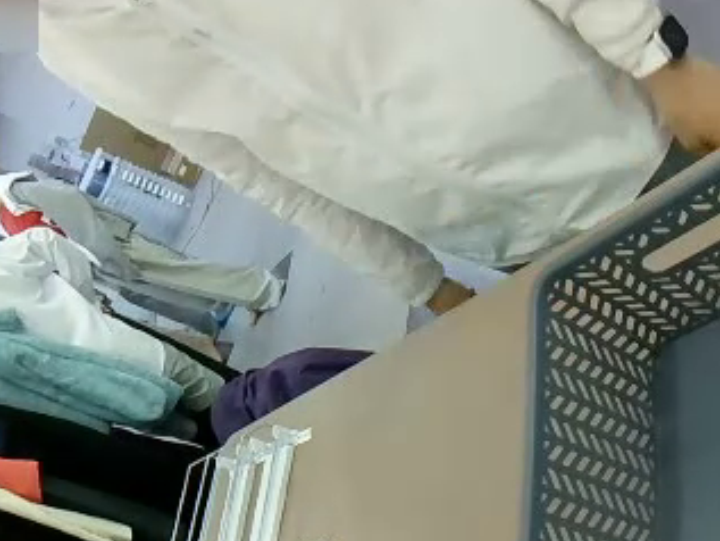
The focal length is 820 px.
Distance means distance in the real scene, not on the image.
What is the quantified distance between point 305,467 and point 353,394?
0.118 m

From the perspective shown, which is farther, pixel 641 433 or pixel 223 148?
pixel 223 148

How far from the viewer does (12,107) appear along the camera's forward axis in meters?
5.545

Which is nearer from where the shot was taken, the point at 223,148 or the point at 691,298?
the point at 691,298

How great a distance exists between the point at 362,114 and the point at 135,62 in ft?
0.689

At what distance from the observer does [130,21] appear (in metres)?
0.688

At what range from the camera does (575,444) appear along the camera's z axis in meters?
0.506

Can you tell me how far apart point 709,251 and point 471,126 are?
0.280 meters

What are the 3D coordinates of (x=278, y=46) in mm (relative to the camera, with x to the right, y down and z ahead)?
(-65, -193, 688)

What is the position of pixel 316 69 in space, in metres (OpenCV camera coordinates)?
(-0.034, -0.175, 0.701)

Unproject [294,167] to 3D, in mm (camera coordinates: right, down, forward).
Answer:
(-61, -99, 781)

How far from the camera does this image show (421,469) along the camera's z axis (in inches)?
31.62

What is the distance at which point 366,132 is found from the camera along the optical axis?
29.20 inches

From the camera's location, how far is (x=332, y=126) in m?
0.744

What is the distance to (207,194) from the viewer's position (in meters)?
5.319

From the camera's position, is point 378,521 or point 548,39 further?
point 378,521

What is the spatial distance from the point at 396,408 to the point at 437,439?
0.098m

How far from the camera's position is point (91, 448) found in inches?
78.05

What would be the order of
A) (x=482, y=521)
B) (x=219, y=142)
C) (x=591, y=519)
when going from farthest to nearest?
(x=219, y=142)
(x=482, y=521)
(x=591, y=519)

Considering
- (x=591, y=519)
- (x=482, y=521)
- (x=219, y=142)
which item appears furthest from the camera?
(x=219, y=142)

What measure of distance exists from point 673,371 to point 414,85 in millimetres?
322

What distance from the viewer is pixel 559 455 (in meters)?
0.493

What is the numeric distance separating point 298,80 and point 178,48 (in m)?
0.111
